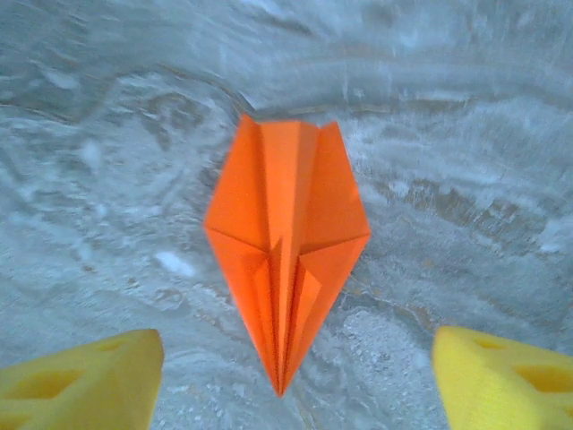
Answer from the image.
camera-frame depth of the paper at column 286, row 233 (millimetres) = 236
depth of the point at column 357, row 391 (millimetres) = 260
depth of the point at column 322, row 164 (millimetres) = 280
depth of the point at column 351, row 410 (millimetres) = 257
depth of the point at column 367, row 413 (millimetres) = 258
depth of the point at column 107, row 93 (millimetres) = 285
